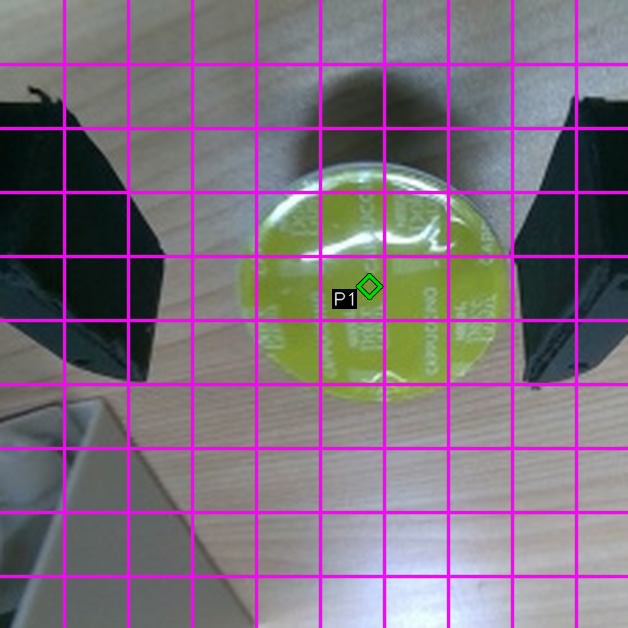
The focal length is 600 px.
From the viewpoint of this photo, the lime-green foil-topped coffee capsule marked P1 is 0.117 meters away.
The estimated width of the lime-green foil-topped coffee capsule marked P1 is 0.051 meters.
